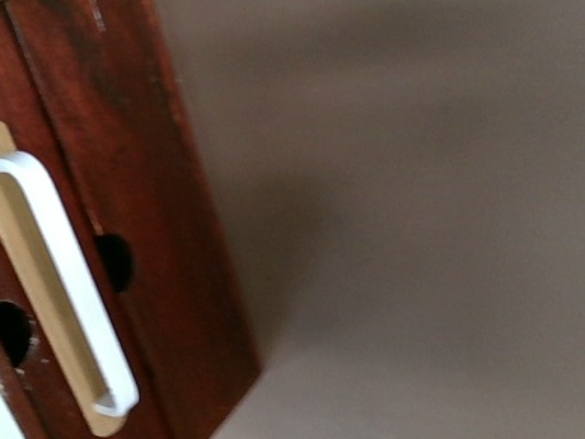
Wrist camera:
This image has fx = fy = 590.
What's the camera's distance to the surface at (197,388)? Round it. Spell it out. Forty-four centimetres.
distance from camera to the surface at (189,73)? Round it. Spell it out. Forty-one centimetres.
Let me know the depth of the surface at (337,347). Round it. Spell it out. Forty-six centimetres.
